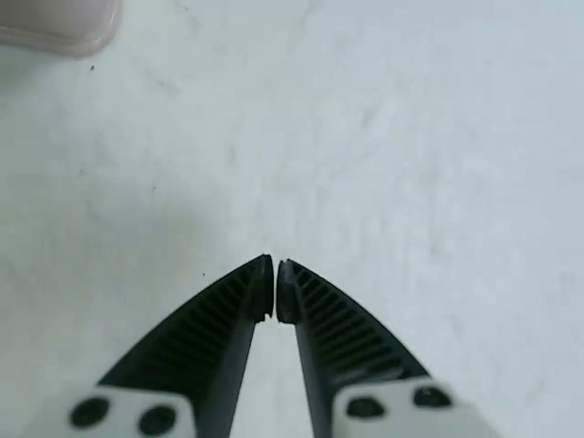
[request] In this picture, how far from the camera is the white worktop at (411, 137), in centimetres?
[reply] around 20.0 centimetres
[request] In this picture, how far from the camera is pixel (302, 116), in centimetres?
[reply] around 19.4 centimetres
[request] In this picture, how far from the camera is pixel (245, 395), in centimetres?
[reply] around 17.5 centimetres
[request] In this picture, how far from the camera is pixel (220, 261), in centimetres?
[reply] around 18.1 centimetres
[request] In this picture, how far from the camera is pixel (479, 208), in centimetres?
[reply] around 20.1 centimetres
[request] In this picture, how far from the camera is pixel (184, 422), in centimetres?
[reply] around 7.2 centimetres
